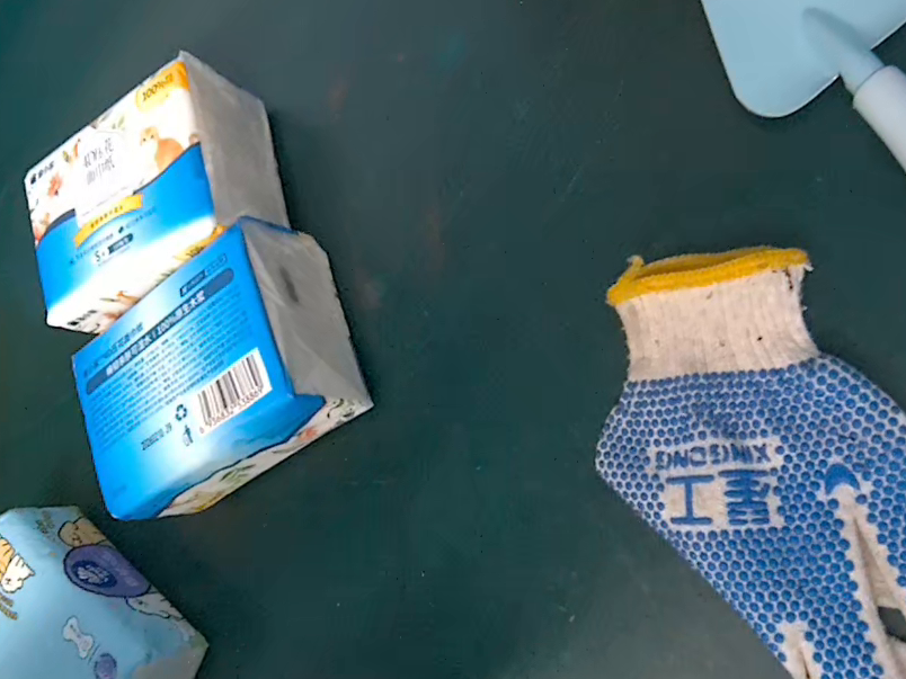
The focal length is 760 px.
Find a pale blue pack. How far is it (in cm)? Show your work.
Location: (220, 376)
Endpoints: (92, 444), (336, 295)
Size in the image = sqrt((336 - 92)**2 + (444 - 295)**2) = 286 px
Actual size ~ 14.3 cm
Depth = focal length * actual size / size in the image = 760 * 14.3 / 286 = 38.0 cm
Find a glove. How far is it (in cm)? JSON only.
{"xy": [761, 452], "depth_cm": 29.1}
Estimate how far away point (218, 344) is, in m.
0.350
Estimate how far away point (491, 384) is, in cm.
35.6
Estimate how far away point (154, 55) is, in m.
0.471
